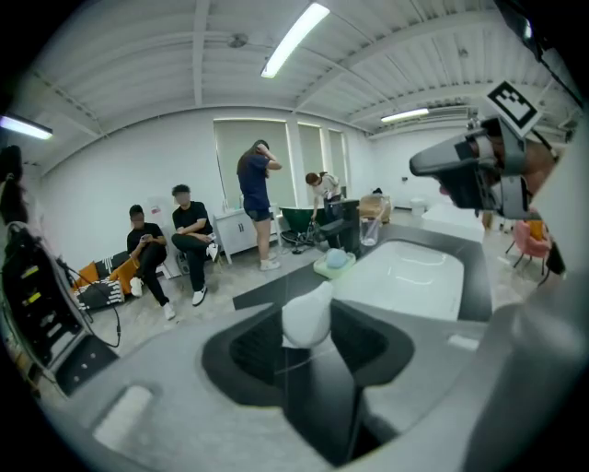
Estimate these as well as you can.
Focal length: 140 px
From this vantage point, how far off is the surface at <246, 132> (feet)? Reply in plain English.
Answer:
Around 7.3 feet.
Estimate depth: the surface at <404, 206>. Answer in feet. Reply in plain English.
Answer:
Looks like 13.3 feet.
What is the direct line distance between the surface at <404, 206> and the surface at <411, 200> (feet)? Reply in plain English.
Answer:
Best guess: 2.7 feet.
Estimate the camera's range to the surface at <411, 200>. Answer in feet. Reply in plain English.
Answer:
Close to 10.9 feet.
